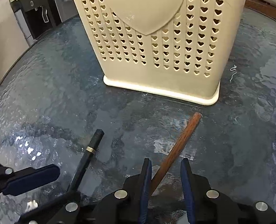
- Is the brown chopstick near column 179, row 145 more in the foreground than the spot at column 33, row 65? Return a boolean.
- true
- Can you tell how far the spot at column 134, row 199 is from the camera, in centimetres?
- 7.6 centimetres, roughly.
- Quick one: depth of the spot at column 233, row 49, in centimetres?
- I'd say 20.8 centimetres.
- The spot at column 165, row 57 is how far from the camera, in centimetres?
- Looks like 13.1 centimetres.
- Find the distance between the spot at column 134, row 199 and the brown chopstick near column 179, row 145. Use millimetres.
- It's about 72 millimetres.
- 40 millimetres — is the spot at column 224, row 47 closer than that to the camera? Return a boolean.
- false
